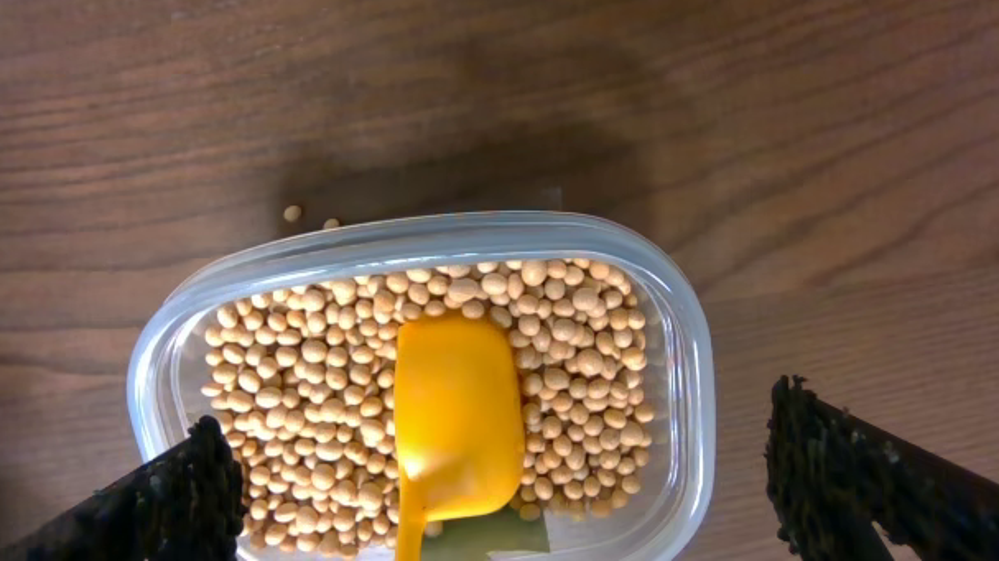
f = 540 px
Query: Are the gripper fingertips closer than 3 centimetres to the yellow scoop seen at (x=460, y=423)? True or false?
Result: false
